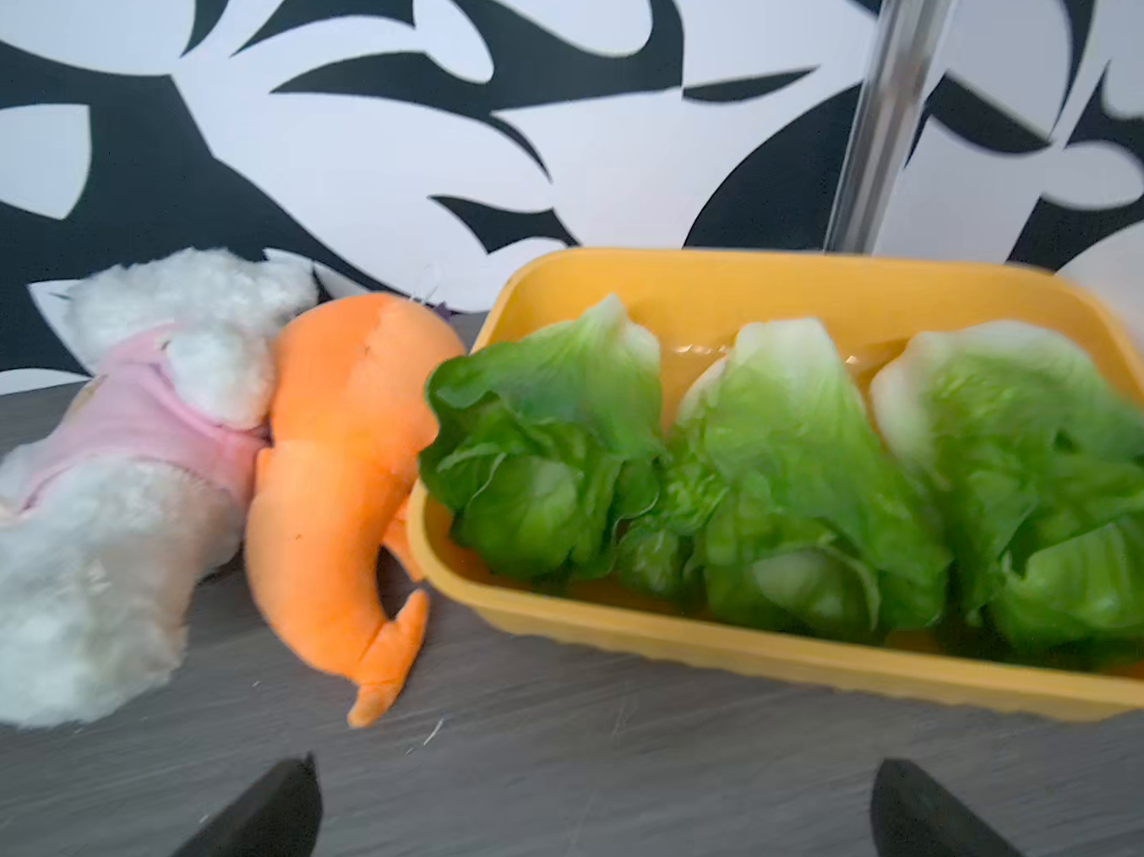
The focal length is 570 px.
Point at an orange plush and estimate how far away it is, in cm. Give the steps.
Position in the image: (362, 350)
Edge pixels: (323, 671), (374, 294)
Span in the image = √((374 - 323)² + (671 - 294)²) = 380 px
Real span ≈ 18.9 cm
Distance from the camera = focal length × real span / span in the image = 570 × 18.9 / 380 = 28.4 cm
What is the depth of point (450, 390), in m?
0.252
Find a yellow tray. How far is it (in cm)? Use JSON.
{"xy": [694, 295], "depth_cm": 37.4}
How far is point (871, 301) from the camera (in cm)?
35.9
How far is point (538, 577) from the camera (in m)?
0.280
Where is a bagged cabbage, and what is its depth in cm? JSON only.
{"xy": [1093, 509], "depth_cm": 20.7}
